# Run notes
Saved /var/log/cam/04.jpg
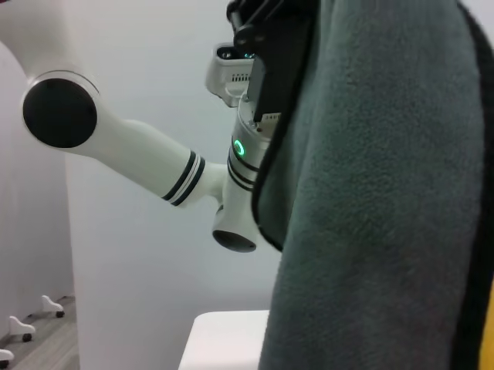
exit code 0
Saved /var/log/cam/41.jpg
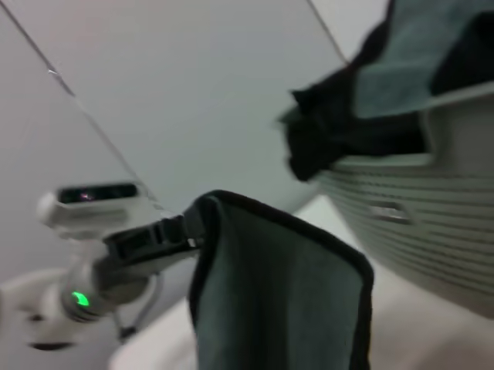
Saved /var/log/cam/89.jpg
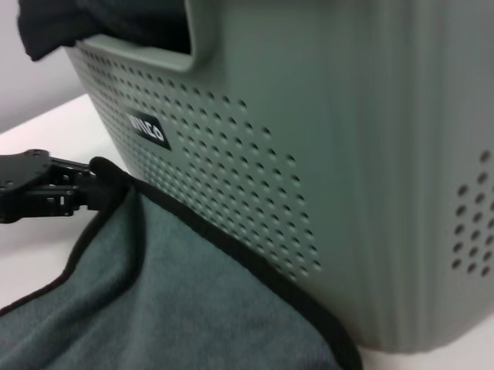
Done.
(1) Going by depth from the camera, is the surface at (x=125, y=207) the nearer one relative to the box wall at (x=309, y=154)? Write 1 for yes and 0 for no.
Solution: 0
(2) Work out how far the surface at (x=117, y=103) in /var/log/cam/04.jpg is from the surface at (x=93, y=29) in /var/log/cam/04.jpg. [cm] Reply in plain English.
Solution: About 12.7 cm, straight-line.
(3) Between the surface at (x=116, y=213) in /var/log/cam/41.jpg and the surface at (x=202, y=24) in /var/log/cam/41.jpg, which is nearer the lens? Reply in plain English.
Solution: The surface at (x=116, y=213) in /var/log/cam/41.jpg is closer to the camera.
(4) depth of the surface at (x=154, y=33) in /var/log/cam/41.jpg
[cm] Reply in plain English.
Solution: Maybe 78.7 cm.
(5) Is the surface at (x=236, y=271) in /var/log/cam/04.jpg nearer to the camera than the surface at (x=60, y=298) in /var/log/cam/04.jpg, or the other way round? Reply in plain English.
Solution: The surface at (x=236, y=271) in /var/log/cam/04.jpg is the nearer one.
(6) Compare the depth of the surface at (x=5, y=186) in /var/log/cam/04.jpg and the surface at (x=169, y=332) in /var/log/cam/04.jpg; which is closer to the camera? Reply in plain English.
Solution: That would be the surface at (x=169, y=332) in /var/log/cam/04.jpg.
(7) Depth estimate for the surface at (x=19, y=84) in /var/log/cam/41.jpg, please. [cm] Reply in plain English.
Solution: Estimated at 74.0 cm.
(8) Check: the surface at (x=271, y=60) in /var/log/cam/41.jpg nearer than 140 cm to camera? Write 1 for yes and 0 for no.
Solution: 1
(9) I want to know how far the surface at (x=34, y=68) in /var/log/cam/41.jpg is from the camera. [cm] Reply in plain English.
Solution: 74.3 cm from the camera.
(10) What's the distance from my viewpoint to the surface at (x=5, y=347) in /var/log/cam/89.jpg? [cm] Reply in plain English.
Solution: Approximately 33.2 cm.
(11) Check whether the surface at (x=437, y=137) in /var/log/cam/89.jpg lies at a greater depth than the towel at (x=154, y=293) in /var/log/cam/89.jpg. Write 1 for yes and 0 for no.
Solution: 0
